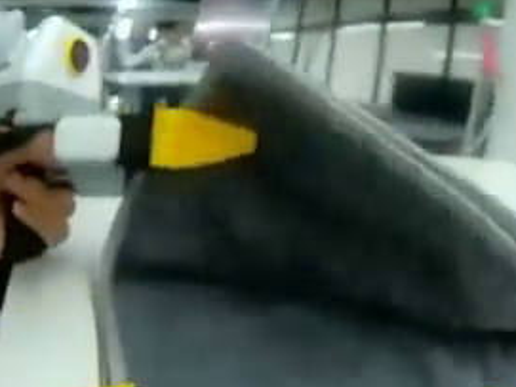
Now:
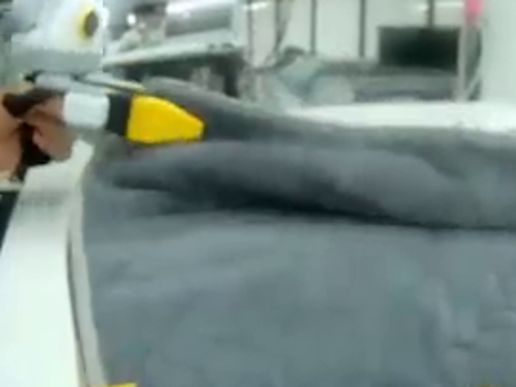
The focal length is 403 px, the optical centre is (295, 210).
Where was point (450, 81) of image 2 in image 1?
[459, 133]
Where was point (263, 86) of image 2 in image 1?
hidden
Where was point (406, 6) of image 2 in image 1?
[424, 53]
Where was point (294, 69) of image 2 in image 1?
hidden
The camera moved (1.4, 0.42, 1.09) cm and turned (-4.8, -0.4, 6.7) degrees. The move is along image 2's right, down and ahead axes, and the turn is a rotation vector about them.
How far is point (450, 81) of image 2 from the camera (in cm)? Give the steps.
Same point in image 1: (459, 133)
Lens distortion: too large to triangulate
Estimated depth: about 256.7 cm
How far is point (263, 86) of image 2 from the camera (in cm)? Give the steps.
Same point in image 1: hidden, so can't triangulate
Estimated depth: about 268.1 cm
